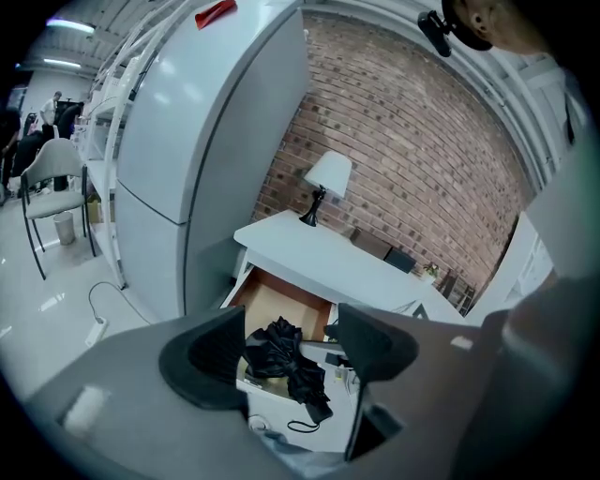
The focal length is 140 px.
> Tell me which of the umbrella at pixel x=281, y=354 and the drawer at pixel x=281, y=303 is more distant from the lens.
drawer
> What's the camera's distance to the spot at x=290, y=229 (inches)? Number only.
20.7
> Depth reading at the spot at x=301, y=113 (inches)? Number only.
27.4
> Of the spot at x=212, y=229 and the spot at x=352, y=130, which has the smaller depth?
spot at x=212, y=229
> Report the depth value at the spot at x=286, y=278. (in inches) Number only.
15.0
